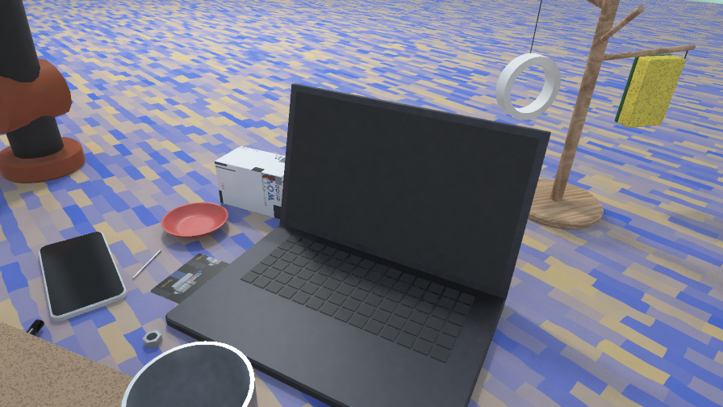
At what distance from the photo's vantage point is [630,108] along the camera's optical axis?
719 millimetres

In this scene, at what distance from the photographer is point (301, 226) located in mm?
657

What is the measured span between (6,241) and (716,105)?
164.8 centimetres

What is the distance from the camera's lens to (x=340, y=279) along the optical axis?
0.568 meters

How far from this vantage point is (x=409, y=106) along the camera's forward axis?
0.546 m

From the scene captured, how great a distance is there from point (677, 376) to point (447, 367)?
9.42 inches

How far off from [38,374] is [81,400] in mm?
53

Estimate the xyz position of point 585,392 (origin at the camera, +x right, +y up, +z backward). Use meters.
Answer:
(0.220, -0.185, -0.452)

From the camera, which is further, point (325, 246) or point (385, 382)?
point (325, 246)

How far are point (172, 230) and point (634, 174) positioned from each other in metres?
0.833

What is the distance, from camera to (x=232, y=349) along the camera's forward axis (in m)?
0.362

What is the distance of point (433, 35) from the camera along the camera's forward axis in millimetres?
2065

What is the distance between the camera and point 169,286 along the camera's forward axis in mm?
565

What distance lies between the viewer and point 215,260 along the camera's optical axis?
0.612m

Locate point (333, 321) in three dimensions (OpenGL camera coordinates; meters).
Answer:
(-0.031, -0.130, -0.507)

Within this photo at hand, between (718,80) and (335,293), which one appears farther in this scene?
(718,80)

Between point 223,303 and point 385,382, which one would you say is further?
point 223,303
